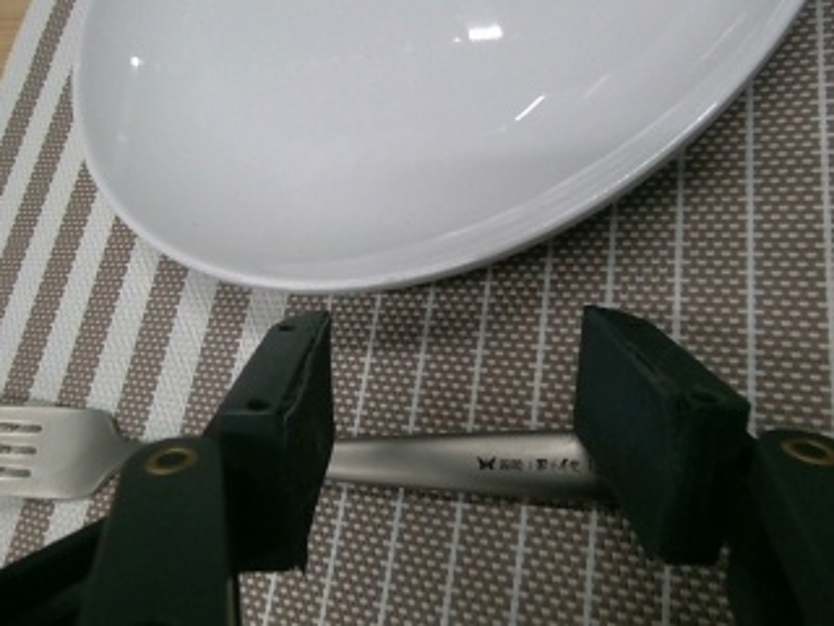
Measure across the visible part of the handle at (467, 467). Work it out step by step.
True size: about 1.1 cm
Edges: (467, 434), (467, 491)
Size in pixels = 491 - 434 = 57 px
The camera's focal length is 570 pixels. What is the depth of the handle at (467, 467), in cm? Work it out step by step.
Depth = focal length * true size / size in pixels = 570 * 1.1 / 57 = 11.0 cm
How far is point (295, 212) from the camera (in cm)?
14.1
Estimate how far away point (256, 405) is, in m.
0.07
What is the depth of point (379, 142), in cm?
14.5
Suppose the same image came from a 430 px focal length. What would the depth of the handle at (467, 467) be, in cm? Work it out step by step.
Depth = focal length * true size / size in pixels = 430 * 1.1 / 57 = 8.3 cm
